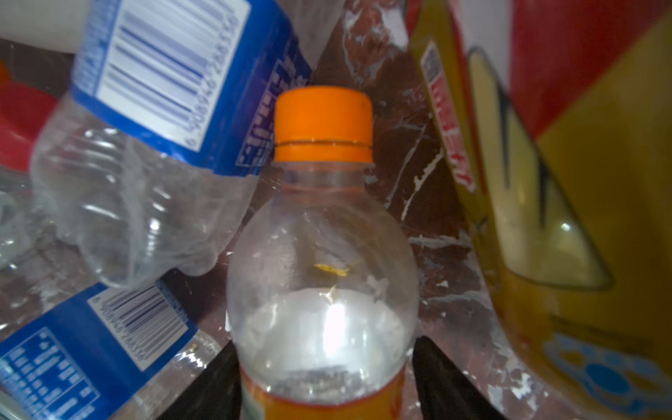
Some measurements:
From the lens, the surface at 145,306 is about 103 millimeters away.
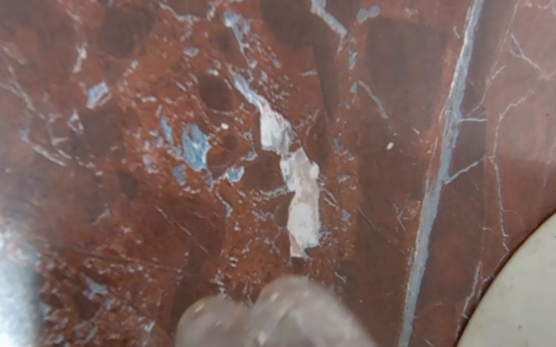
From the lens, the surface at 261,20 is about 94 millimeters away.
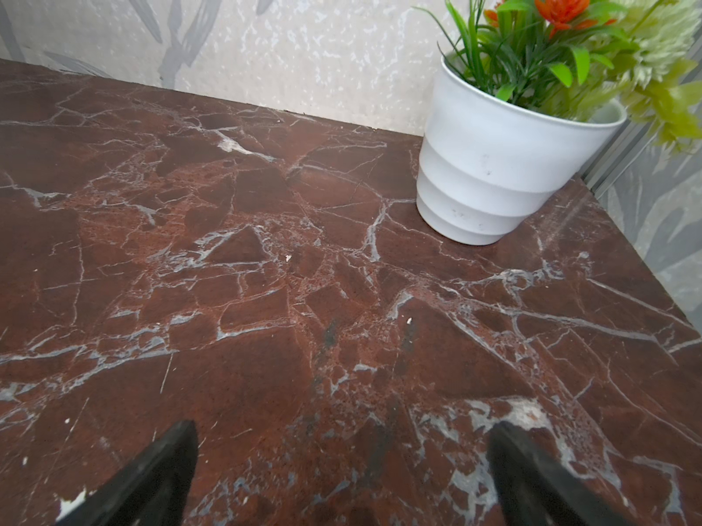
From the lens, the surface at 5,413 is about 138 millimeters away.
